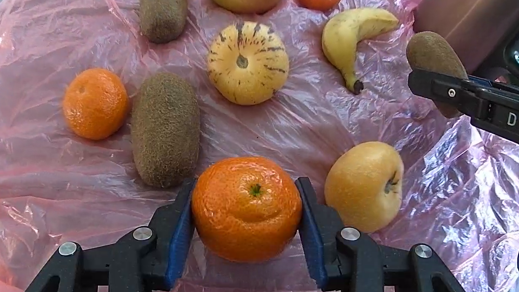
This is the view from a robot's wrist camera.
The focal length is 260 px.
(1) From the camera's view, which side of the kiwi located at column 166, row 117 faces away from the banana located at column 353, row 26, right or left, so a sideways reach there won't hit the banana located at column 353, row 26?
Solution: Left.
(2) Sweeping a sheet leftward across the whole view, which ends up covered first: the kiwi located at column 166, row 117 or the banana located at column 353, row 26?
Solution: The banana.
